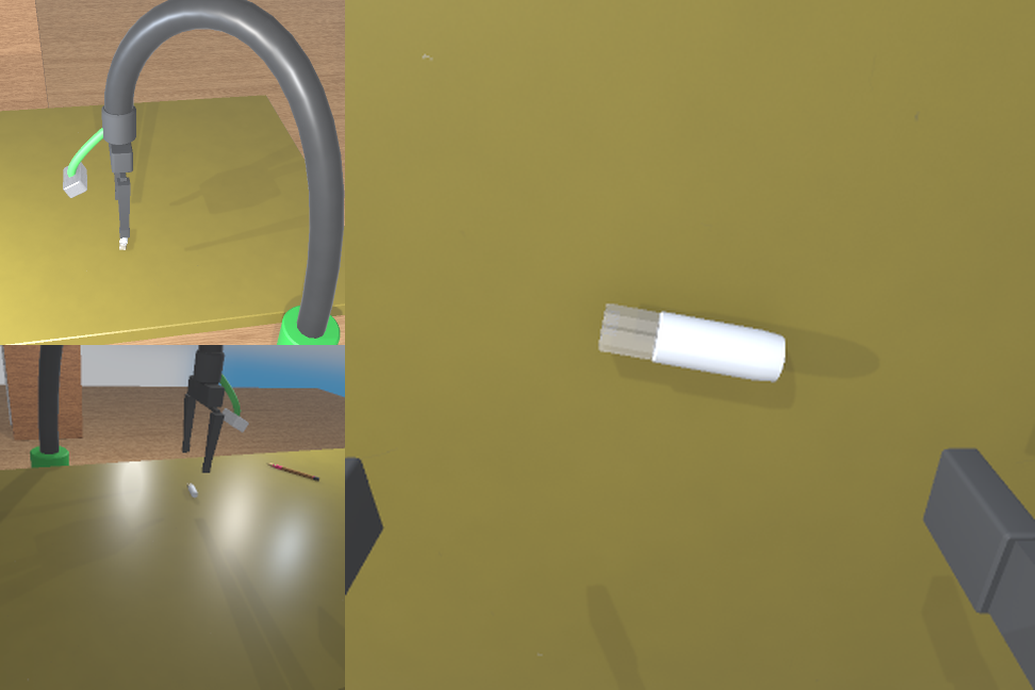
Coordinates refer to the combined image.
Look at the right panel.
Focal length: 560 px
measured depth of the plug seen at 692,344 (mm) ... 148
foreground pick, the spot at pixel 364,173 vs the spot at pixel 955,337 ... spot at pixel 364,173
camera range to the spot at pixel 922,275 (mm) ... 156
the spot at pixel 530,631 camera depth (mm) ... 222
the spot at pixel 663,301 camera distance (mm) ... 157
